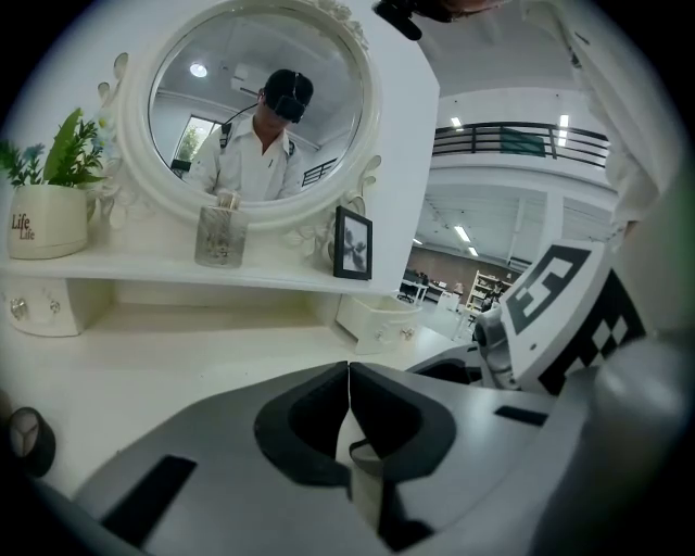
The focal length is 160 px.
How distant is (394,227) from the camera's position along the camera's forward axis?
56.6 cm

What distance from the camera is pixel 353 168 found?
0.335 meters

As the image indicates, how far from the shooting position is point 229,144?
206mm

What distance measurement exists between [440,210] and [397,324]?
4180 mm

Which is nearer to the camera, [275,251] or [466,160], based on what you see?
[275,251]

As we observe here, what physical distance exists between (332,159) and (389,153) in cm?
23.0

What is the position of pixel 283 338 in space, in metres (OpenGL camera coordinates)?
(-0.096, -0.089, -0.235)

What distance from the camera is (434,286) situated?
16.924 ft

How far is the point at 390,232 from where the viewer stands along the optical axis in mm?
556

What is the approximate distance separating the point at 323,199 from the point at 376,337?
0.280 meters

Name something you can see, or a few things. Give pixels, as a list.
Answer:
- oval mirror (255, 110)

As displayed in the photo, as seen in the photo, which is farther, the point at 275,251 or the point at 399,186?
the point at 399,186

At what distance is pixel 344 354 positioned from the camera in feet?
0.775

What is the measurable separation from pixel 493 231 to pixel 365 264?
4.761 meters

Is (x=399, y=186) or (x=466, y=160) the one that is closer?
(x=399, y=186)

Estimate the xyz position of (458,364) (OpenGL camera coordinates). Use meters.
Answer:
(0.097, -0.073, -0.117)

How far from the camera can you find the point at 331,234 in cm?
36.8

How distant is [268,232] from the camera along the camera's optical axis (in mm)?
277
